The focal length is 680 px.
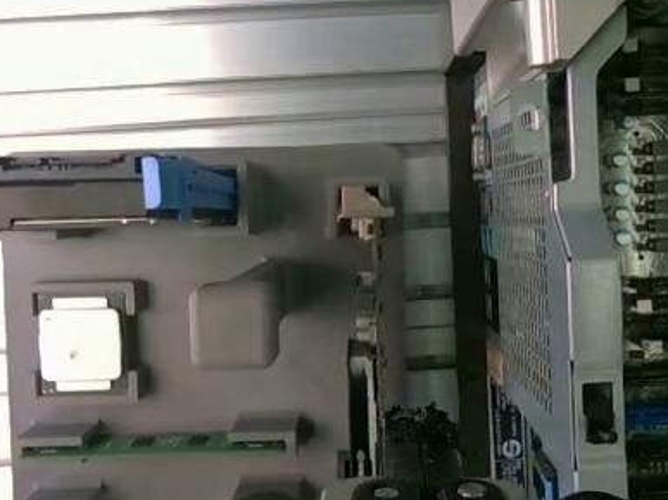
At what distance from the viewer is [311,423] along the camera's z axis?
38.2 centimetres

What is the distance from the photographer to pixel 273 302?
240 millimetres

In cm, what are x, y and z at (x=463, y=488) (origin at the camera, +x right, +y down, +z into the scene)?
(2.2, 4.0, 11.2)

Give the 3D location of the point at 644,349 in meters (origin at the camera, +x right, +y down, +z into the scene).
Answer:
(0.163, 0.052, 0.345)

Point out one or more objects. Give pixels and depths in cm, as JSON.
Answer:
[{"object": "gpu", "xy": [363, 388], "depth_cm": 30.2}, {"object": "holder", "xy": [240, 321], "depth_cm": 23.7}, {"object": "case wall", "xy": [529, 245], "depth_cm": 26.0}, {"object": "hard drive", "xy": [42, 173], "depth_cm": 22.9}, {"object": "processor chip", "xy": [78, 345], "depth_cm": 36.7}]

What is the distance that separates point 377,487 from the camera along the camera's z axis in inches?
4.40

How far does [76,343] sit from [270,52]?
0.19 meters

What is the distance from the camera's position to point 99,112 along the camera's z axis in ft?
1.26

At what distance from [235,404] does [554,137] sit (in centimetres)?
23.9

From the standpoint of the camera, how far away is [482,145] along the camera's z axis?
13.34 inches

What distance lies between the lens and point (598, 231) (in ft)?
0.70

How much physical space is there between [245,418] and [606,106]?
257mm

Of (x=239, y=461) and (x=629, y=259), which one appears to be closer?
(x=629, y=259)

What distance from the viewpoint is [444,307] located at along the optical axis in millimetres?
380

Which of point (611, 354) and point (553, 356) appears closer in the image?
point (611, 354)

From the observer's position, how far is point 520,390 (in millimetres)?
287

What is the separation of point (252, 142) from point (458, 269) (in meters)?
0.13

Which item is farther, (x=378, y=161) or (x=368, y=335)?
(x=378, y=161)
